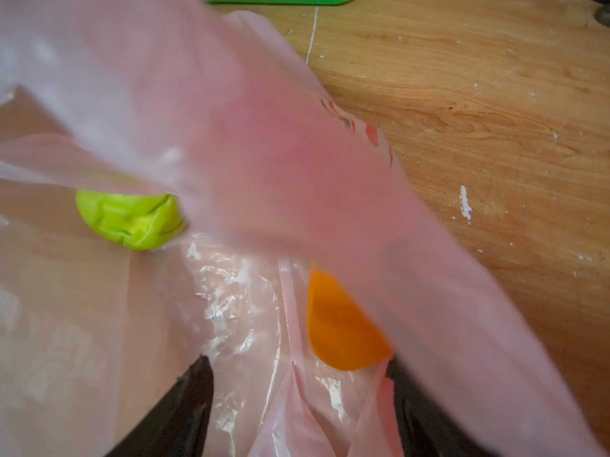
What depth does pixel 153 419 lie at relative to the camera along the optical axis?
0.218 ft

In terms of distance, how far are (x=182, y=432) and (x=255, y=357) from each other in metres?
0.130

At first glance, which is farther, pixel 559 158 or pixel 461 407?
pixel 559 158

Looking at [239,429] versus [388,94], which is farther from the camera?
[388,94]

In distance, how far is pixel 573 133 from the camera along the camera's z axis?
8.97 inches

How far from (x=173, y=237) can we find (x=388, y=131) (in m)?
0.207

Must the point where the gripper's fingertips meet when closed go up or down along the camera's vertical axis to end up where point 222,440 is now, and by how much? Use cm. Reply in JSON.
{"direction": "down", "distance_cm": 9.2}

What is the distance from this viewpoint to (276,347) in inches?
7.72

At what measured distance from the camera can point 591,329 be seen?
0.191 metres

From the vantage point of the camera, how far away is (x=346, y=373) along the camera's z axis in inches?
7.29

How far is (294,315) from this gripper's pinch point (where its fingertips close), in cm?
10.5

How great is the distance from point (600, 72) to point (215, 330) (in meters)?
0.413

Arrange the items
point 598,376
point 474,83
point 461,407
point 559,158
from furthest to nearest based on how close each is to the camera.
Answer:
point 474,83, point 559,158, point 598,376, point 461,407

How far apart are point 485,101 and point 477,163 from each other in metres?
0.063

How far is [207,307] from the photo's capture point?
0.686 ft

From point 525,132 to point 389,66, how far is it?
137 millimetres

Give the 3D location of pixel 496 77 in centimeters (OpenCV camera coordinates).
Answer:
(18.6, -13.8, 24.6)

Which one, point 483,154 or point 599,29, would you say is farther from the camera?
point 599,29

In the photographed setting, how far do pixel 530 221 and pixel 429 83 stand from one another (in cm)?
14.7

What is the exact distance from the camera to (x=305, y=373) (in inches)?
7.45

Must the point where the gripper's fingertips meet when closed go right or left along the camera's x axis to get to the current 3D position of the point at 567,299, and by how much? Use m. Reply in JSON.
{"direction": "right", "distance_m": 0.200}

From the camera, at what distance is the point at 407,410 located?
84 mm

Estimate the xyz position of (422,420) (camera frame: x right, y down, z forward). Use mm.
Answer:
(33, 50, 74)

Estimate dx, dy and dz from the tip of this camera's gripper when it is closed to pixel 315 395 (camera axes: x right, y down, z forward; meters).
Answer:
(0.009, 0.064, 0.092)

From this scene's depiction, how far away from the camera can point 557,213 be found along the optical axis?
0.212 meters

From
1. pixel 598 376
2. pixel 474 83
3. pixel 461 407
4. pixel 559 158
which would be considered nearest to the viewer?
pixel 461 407

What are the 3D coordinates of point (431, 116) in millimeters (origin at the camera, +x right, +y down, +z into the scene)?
(119, -99, 240)
